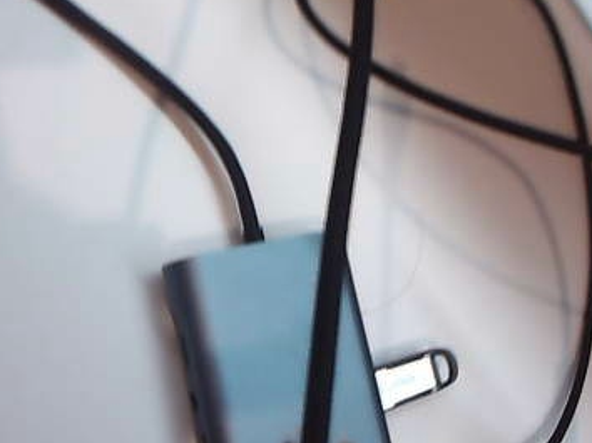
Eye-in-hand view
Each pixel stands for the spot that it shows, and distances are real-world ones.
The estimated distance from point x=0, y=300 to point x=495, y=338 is 6.3 inches.
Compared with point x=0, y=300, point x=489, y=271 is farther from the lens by 2.6 inches.
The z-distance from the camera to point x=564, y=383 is 10.9 inches.
